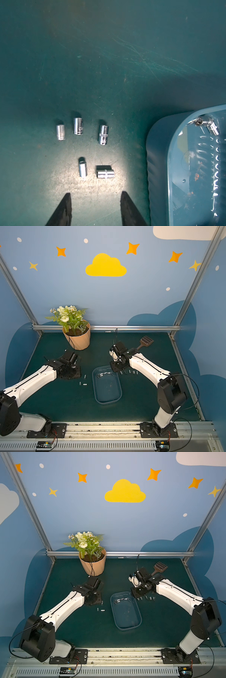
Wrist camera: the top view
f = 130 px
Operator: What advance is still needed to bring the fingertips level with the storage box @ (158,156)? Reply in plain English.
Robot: 5.4 centimeters more.
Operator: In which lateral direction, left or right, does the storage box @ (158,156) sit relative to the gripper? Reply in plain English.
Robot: Right, judging by the image.
